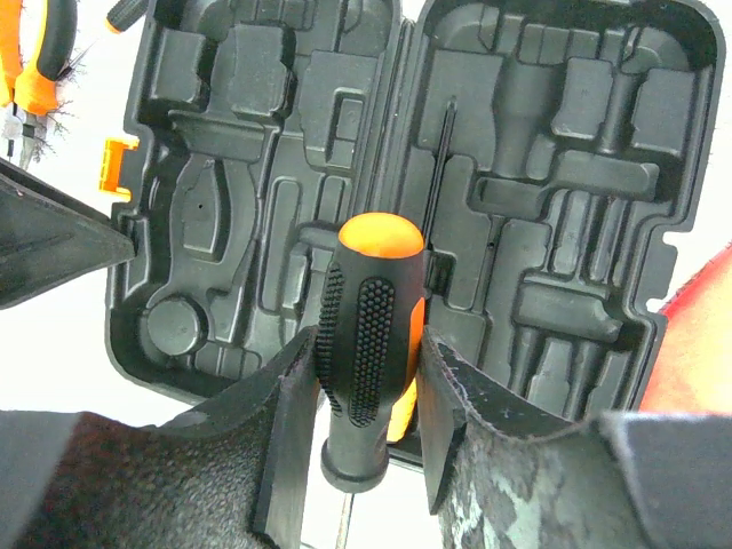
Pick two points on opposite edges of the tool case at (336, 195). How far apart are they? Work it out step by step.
Real size ≈ 30.0 cm
Endpoints: (119, 185), (693, 212)
Apparent size = √((693 − 119)² + (212 − 185)²) = 575 px
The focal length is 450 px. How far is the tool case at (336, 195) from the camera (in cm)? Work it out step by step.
Depth = focal length × real size / apparent size = 450 × 30.0 / 575 = 23.5 cm
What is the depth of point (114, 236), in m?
0.25
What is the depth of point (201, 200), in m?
0.26
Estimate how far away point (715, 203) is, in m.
0.23
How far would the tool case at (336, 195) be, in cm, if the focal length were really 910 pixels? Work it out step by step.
Depth = focal length × real size / apparent size = 910 × 30.0 / 575 = 47.5 cm
